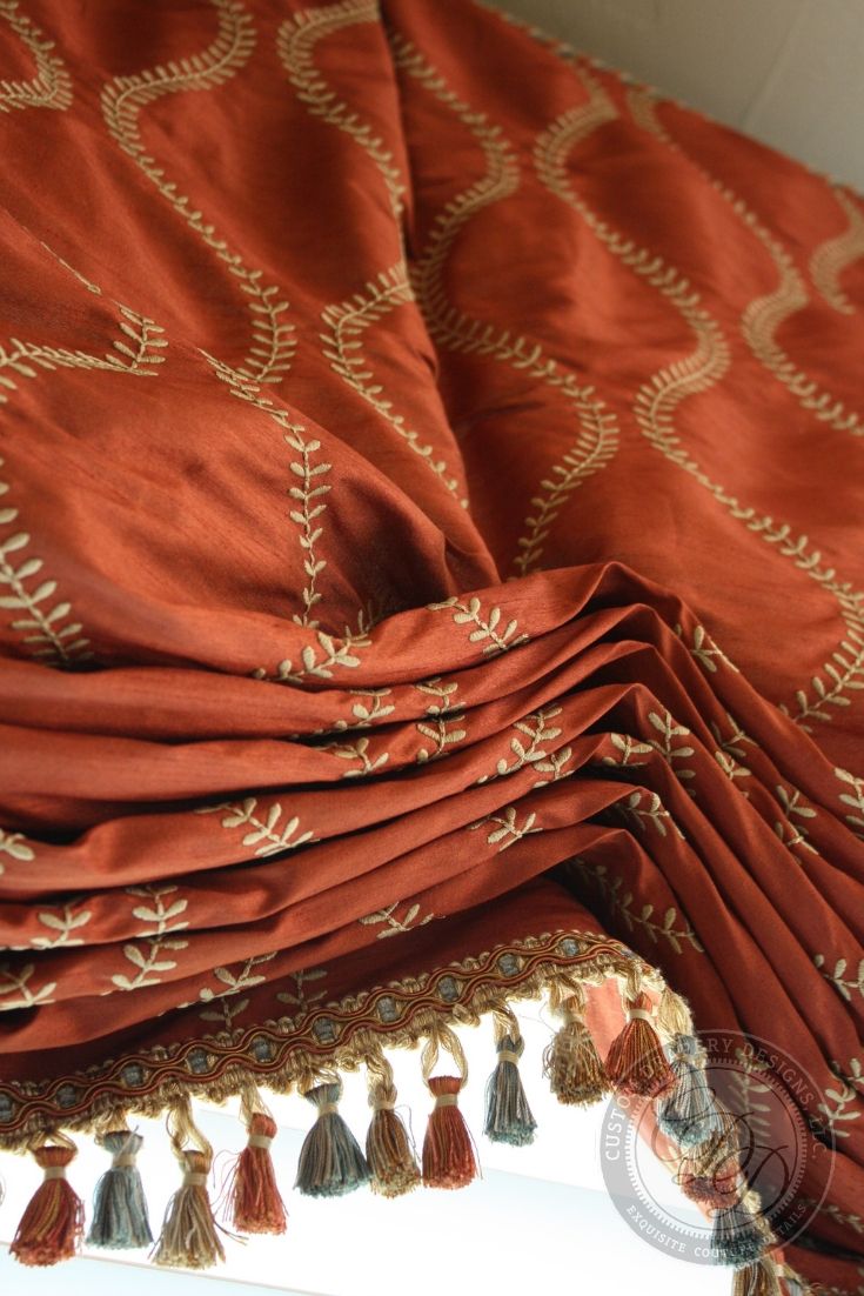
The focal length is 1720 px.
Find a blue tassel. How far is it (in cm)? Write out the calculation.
Location: (121, 1197)
Edge pixels: (118, 1249), (124, 1130)
Apparent span = sqrt((124 - 118)^2 + (1249 - 1130)^2) = 119 px
True span ≈ 5.0 cm
Distance = focal length * true span / apparent span = 1720 * 5.0 / 119 = 72.3 cm
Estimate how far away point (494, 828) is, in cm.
80.7
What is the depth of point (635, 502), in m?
0.990
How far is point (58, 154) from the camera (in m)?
0.987
